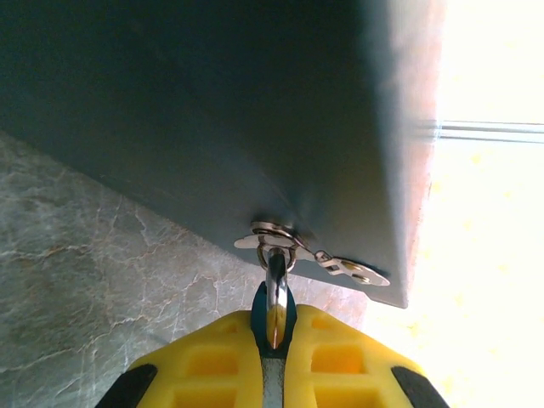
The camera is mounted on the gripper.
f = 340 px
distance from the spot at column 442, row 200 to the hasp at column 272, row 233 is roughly 674 millimetres
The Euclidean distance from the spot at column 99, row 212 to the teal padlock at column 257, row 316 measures 49 millimetres.
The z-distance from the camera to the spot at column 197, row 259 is 129 millimetres.
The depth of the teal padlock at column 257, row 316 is 82 millimetres.
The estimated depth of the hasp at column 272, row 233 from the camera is 85 millimetres.
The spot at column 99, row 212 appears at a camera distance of 88 millimetres.
